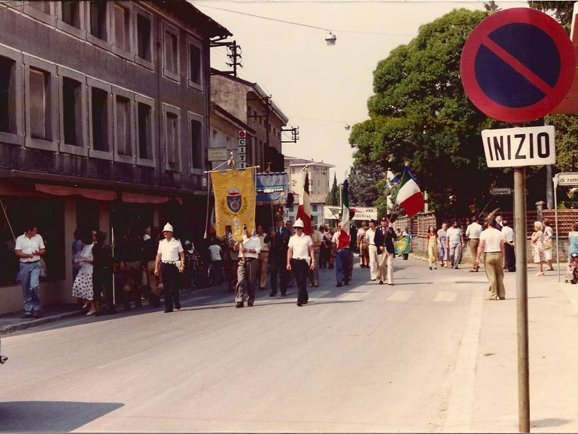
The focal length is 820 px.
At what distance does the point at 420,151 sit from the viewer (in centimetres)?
3804

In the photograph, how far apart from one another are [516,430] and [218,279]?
20.8 metres

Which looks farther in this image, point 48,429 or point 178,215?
point 178,215

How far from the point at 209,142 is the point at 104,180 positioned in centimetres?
1251

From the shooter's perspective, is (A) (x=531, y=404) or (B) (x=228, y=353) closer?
(A) (x=531, y=404)

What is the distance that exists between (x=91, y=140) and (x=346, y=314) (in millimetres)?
10851

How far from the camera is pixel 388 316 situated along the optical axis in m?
14.6

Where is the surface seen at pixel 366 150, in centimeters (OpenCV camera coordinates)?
(379, -324, 3991)

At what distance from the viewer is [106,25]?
23.7 meters

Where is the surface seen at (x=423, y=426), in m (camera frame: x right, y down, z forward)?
(1.05, 1.64, 6.42)

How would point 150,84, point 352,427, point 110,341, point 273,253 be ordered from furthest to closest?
1. point 150,84
2. point 273,253
3. point 110,341
4. point 352,427

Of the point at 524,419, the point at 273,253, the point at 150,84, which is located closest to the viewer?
the point at 524,419

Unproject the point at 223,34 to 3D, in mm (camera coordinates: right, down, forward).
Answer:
(-2584, -7259, 32618)

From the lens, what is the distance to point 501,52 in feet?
15.6

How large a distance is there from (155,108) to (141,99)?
1336 mm

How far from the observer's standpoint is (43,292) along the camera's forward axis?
19.5m

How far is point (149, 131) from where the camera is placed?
89.9 feet

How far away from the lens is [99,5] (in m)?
23.6

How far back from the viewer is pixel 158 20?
28.0m

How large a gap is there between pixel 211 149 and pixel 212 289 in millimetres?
9417

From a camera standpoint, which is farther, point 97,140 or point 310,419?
point 97,140

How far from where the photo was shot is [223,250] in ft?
79.3

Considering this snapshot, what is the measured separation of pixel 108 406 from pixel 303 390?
1840 millimetres
